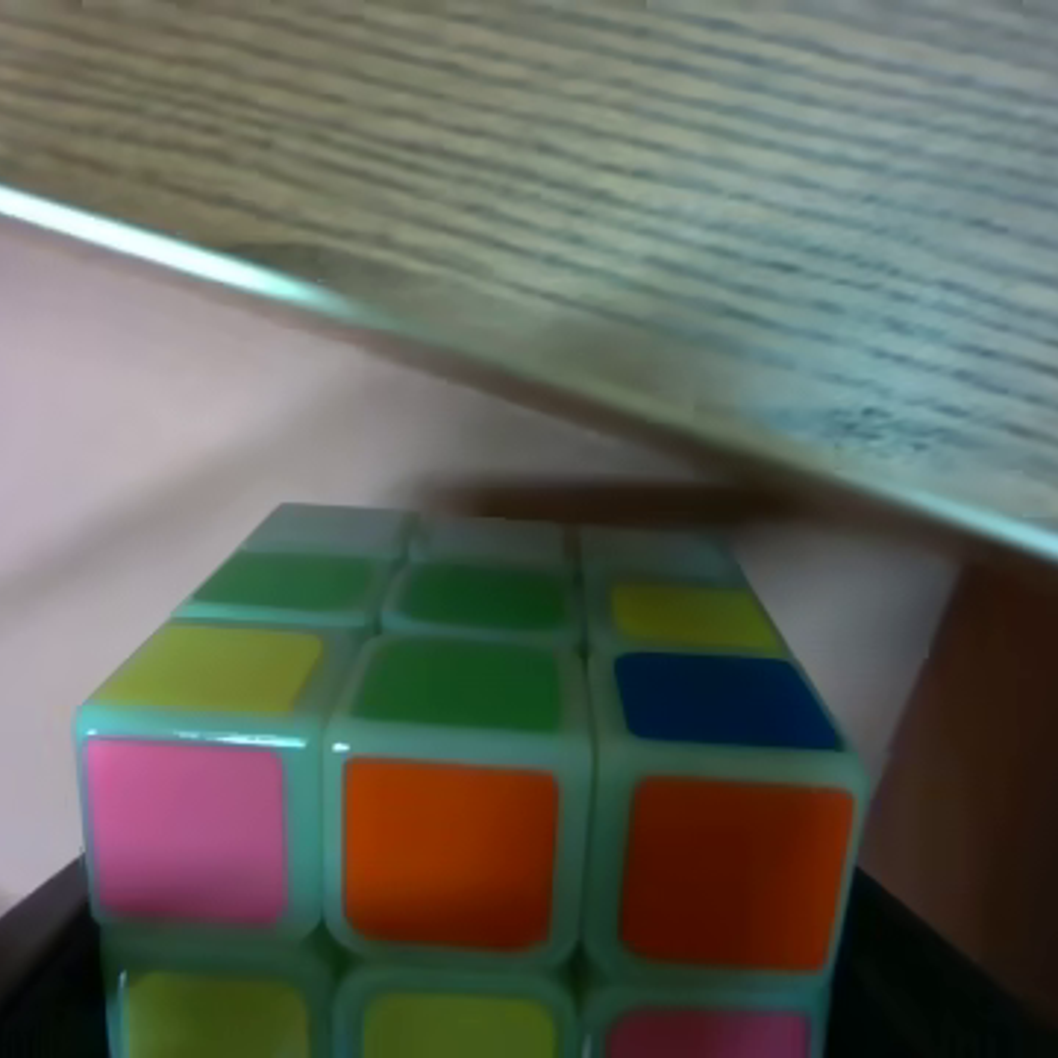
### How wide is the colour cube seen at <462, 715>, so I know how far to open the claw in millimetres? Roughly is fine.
Around 18 millimetres across.

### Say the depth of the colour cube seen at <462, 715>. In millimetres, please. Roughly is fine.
About 67 millimetres from the camera.

